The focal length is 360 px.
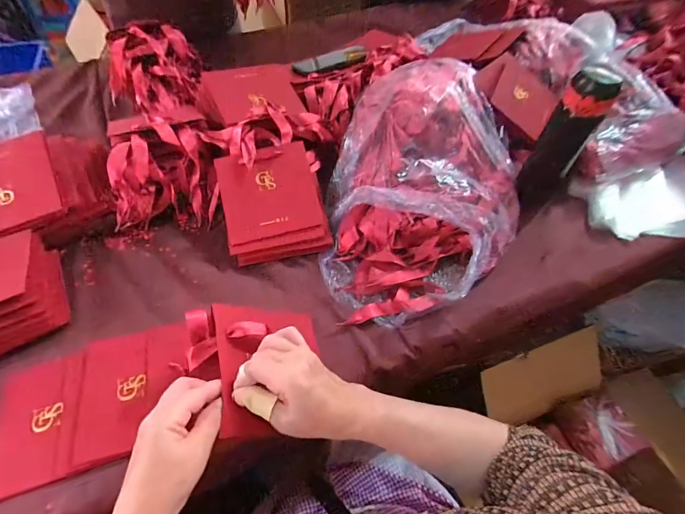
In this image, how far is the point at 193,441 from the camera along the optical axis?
304mm

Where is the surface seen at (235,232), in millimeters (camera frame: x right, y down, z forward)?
(-162, -37, 538)

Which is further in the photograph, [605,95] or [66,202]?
[66,202]

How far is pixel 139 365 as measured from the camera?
443mm

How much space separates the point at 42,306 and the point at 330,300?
1.192 feet

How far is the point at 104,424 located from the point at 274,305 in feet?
0.770

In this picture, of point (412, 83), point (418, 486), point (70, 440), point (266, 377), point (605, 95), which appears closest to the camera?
point (266, 377)

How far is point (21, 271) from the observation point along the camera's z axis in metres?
0.439

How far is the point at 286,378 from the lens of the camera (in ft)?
1.071

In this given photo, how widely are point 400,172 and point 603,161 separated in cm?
37.3

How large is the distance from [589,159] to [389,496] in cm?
65.4

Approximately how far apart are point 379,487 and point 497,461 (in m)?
0.269

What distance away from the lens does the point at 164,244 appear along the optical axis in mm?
562

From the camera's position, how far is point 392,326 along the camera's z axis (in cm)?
47.5

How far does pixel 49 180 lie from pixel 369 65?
583 millimetres

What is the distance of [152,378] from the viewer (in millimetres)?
434

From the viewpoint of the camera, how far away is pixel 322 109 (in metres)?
0.662

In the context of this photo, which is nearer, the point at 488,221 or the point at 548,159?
the point at 488,221

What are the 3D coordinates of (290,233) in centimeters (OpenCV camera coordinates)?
(-7.9, -3.5, 54.2)

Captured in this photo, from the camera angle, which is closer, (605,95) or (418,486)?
(605,95)

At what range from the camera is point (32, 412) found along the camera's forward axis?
41.4 cm

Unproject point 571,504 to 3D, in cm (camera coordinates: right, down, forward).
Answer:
(16.0, 17.3, 25.0)

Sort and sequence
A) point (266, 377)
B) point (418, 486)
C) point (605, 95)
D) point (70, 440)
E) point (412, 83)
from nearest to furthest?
point (266, 377)
point (70, 440)
point (605, 95)
point (418, 486)
point (412, 83)
